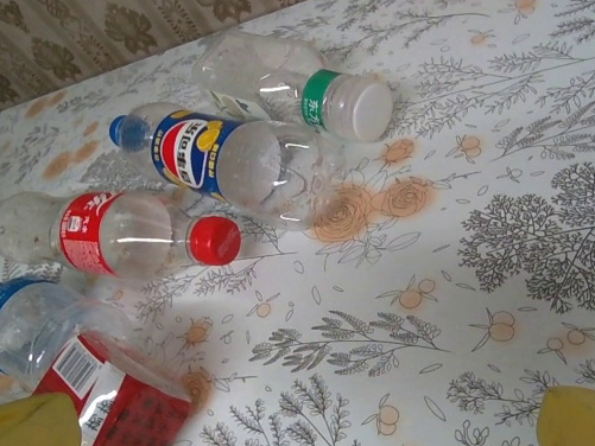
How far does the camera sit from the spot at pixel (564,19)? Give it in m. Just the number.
0.30

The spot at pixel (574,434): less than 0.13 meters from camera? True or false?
True

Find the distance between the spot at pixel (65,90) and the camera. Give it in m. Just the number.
0.62

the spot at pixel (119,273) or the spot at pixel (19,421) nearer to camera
spot at pixel (19,421)

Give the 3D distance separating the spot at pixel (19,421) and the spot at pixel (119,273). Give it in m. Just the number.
0.23

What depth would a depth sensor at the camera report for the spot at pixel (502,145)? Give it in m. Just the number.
0.27

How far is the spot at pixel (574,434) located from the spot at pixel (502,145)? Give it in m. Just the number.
0.22

